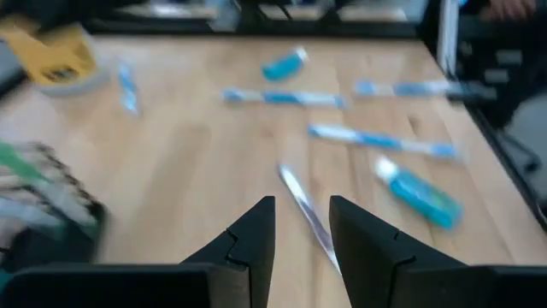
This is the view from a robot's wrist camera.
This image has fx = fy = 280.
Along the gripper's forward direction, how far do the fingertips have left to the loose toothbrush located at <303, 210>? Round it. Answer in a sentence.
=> That'd be 6 in.
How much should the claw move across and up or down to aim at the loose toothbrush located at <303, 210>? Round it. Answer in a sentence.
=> Shift it 1 in to the right and 4 in down.
